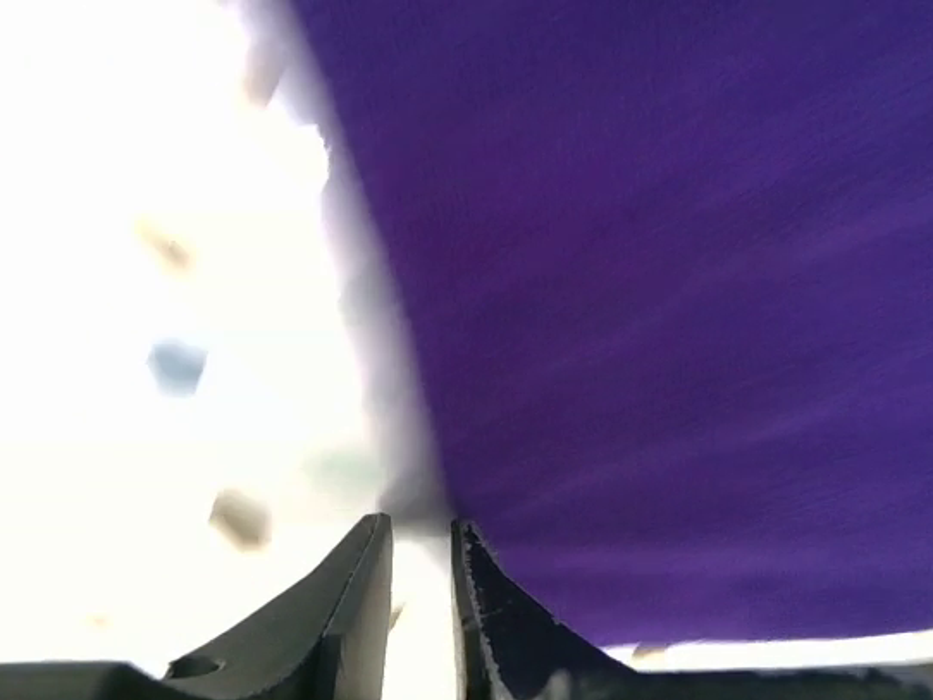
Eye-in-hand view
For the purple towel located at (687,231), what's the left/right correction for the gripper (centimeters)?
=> Just about 4.6 cm right.
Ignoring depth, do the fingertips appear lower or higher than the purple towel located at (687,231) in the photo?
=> In the photo, the fingertips appear lower than the purple towel located at (687,231).
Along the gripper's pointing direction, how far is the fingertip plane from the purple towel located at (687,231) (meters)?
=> About 0.014 m.
